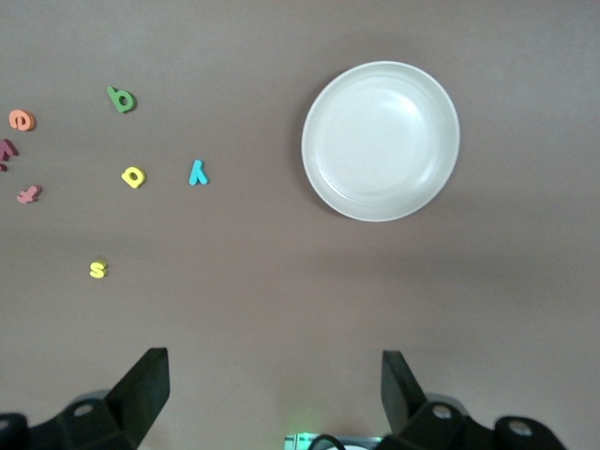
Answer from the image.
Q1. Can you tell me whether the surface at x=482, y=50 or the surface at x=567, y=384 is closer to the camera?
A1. the surface at x=482, y=50

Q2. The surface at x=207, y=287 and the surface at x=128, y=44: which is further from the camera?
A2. the surface at x=207, y=287

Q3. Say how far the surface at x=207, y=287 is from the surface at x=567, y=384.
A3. 0.617 m

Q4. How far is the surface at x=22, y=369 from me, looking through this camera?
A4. 0.589 m

